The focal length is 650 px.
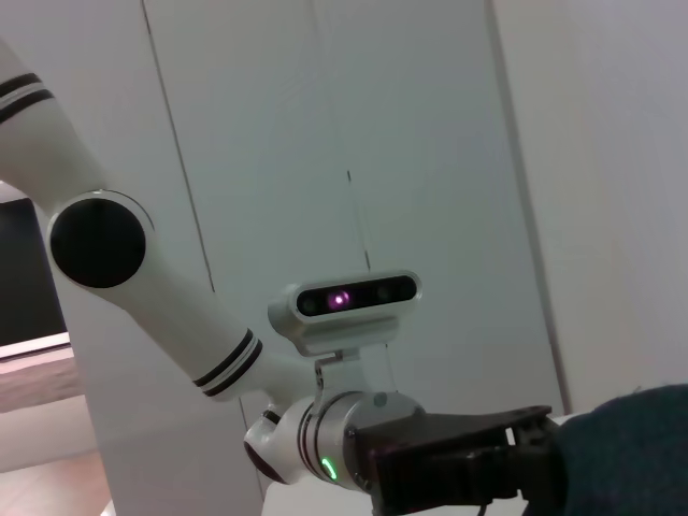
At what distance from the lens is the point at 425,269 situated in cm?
143.5

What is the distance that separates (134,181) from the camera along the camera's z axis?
147.4 centimetres

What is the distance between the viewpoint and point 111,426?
160.4 cm

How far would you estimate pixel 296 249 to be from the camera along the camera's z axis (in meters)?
1.456

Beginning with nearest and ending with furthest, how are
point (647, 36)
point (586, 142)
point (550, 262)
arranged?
point (647, 36)
point (586, 142)
point (550, 262)

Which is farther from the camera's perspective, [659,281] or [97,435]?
[97,435]

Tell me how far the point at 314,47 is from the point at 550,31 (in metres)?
0.517

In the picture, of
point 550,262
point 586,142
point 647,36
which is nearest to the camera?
point 647,36

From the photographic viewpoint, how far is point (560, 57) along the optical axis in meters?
1.073

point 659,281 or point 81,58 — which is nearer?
point 659,281

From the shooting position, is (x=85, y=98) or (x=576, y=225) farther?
(x=85, y=98)

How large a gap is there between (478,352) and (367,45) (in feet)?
2.331

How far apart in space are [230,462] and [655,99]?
4.099 ft

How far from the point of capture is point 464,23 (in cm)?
136.0

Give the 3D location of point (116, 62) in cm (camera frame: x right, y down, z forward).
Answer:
(-51.4, -43.3, 143.9)

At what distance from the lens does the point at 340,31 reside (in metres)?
1.386

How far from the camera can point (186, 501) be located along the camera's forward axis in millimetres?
1626

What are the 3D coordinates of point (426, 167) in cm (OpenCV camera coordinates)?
(16.2, -20.2, 140.4)

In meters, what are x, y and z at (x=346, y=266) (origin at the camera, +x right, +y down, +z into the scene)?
(-0.010, 0.012, 1.450)

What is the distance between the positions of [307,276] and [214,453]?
0.513 metres

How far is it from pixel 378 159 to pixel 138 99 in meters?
0.548

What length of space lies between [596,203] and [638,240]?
150 mm

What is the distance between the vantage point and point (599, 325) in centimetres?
117.9
